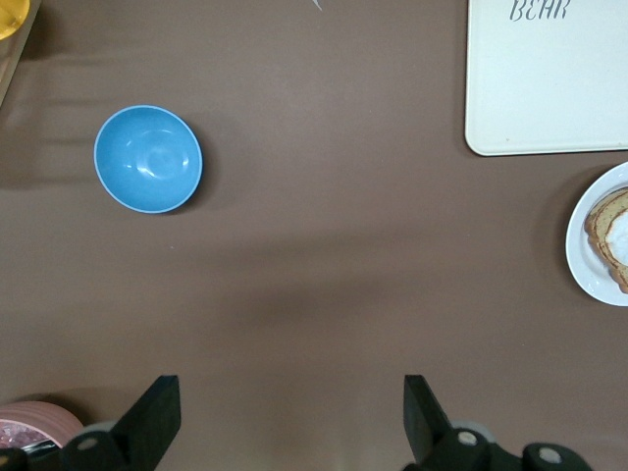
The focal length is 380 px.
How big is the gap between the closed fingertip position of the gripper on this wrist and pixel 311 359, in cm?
45.5

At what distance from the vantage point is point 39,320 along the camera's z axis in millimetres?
570

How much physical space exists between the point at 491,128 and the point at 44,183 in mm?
638

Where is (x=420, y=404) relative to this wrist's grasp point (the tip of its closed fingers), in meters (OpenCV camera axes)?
(0.044, -0.008, -0.040)

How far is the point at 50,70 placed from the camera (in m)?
0.503

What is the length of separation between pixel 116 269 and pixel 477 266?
54.4 centimetres

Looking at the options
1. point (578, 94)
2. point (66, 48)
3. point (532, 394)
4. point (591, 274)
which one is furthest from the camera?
point (532, 394)

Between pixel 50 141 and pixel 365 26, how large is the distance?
0.460 metres

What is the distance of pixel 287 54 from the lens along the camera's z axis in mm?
511

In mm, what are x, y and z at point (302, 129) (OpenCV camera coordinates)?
(-20, -155, 531)

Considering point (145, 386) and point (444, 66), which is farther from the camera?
point (145, 386)

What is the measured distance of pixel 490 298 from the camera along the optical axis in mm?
594

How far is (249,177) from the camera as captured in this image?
0.541 m

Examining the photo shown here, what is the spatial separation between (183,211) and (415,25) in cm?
41.2

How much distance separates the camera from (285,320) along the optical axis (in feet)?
1.923

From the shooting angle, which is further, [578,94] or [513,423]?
[513,423]

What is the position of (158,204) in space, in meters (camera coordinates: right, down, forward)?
(-0.215, -0.048, 0.514)

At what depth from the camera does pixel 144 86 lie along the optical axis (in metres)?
0.512

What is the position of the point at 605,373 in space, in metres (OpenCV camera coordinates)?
(0.482, 0.223, 0.629)

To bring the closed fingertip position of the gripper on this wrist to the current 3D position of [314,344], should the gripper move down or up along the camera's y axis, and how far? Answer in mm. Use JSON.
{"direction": "down", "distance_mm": 103}

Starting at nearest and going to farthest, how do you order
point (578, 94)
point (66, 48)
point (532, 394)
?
point (66, 48) → point (578, 94) → point (532, 394)

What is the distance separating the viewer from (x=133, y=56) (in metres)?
0.504

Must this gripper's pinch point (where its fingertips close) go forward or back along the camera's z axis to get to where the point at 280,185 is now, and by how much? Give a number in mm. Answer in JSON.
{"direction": "forward", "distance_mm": 381}

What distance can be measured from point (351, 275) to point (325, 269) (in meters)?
0.041

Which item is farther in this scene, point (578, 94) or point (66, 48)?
point (578, 94)

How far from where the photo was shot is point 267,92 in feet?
1.706

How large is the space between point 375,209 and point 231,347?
0.307 metres
